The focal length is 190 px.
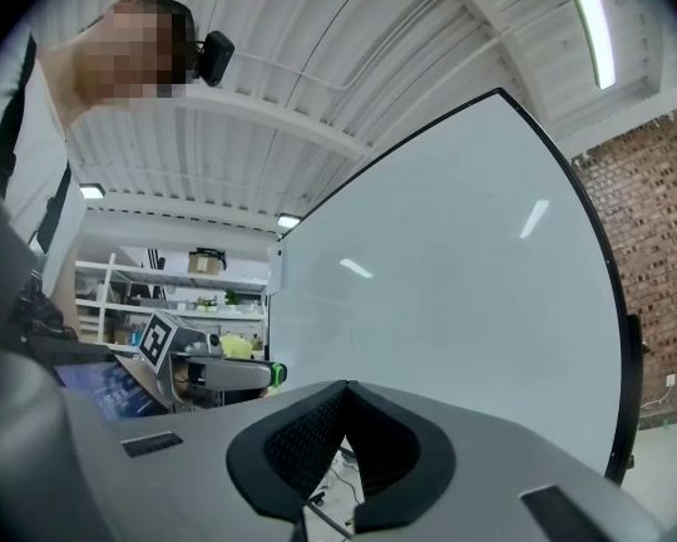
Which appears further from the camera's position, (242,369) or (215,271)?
(215,271)

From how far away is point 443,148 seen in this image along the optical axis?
39.7 cm

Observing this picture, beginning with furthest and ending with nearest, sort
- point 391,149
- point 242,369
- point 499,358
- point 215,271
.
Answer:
point 215,271 > point 391,149 > point 499,358 > point 242,369

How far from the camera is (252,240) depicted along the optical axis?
2.990 metres

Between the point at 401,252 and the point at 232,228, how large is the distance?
3.110 m

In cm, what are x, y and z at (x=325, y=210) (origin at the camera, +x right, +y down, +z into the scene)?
(-5.4, -24.4, 74.4)

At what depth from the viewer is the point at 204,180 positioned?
6.193ft

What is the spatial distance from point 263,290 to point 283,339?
1908 mm

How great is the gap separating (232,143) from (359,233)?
185.0 centimetres

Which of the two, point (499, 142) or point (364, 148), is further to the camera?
point (364, 148)

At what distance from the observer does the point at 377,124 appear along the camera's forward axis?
4.879 ft

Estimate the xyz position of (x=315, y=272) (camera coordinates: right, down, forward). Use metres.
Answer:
(-0.087, 0.007, 0.705)

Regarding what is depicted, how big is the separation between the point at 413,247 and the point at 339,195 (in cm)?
39.6

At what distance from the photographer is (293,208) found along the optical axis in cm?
262.9

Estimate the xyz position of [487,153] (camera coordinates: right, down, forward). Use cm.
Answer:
(31.8, -26.3, 31.2)

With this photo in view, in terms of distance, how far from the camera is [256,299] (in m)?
2.476

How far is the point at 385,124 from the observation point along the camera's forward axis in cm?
148.4

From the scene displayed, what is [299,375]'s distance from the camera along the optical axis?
2.186 feet

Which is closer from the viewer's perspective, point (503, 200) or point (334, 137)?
point (503, 200)

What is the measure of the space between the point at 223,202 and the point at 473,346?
9.661 ft

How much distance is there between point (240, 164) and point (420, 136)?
2.019 meters

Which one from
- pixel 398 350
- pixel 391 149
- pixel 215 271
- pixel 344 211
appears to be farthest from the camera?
pixel 215 271

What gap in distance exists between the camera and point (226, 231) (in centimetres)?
279.2
